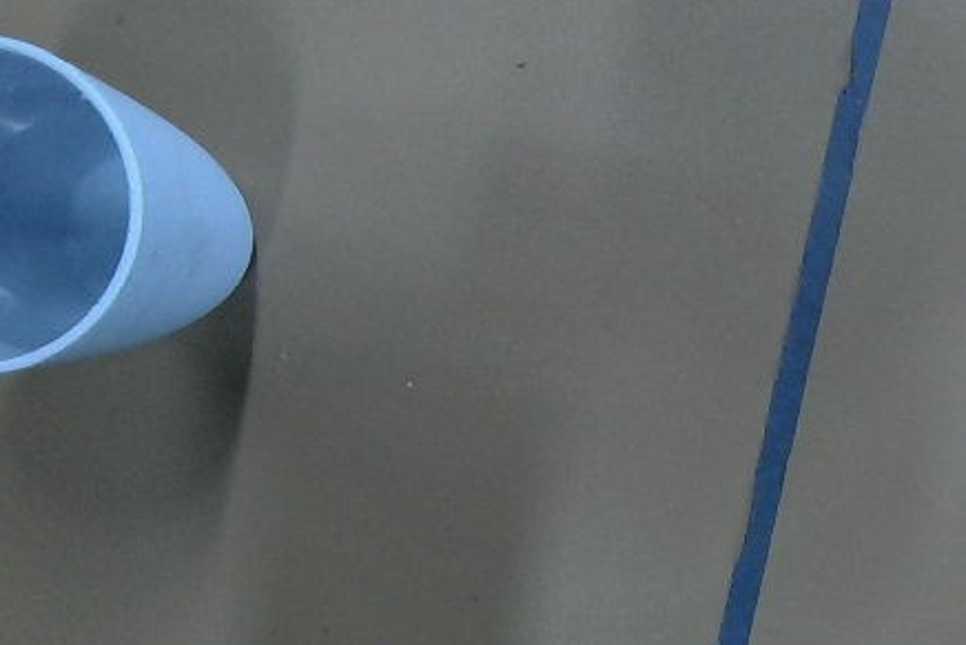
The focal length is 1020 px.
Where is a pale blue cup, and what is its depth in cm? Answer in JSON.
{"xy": [76, 231], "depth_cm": 31.5}
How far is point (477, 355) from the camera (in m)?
0.336
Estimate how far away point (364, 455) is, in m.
0.337
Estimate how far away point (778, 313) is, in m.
0.335
